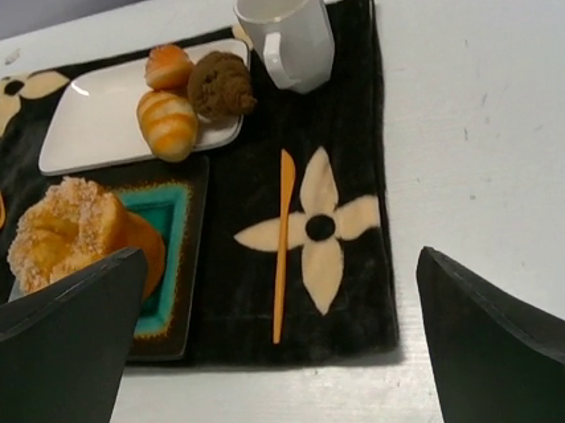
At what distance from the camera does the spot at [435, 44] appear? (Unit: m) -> 0.541 m
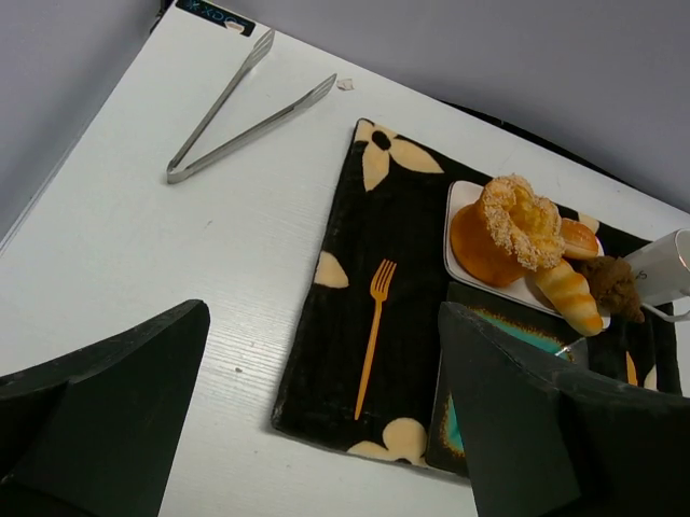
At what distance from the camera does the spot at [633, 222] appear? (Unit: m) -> 0.703 m
